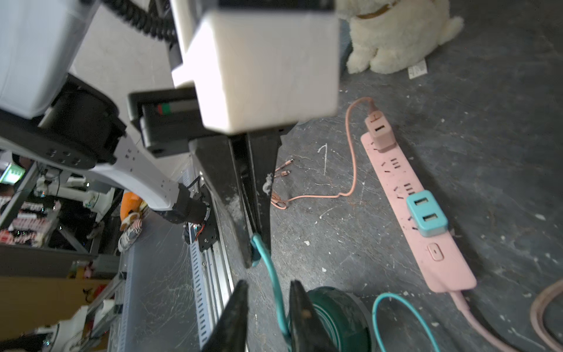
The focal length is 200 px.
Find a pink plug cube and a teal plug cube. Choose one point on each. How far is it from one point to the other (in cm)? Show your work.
Pink plug cube: at (379, 130), depth: about 28.8 cm
Teal plug cube: at (426, 213), depth: about 22.0 cm
Offset across the image: about 10.2 cm
Depth offset = 28.8 - 22.0 = 6.8 cm
Distance = sqrt(offset across the image^2 + depth offset^2) = sqrt(10.2^2 + 6.8^2) = 12.3 cm
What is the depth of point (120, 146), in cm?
33.4
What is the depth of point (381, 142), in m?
0.295
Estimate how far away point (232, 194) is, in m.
0.111
